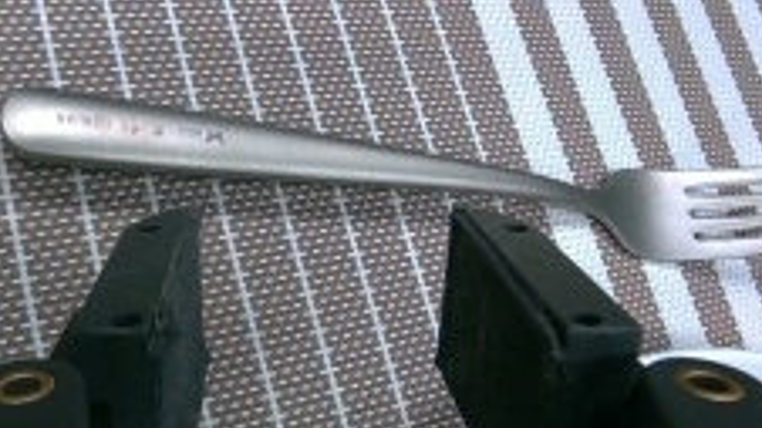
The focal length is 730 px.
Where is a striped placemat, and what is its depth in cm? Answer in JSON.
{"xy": [547, 35], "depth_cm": 18.5}
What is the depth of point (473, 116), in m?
0.170
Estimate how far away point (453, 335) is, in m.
0.110
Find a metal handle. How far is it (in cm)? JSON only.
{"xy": [75, 129], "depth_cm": 13.3}
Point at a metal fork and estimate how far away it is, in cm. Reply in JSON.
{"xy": [679, 214], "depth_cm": 17.6}
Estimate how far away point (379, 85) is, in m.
0.164
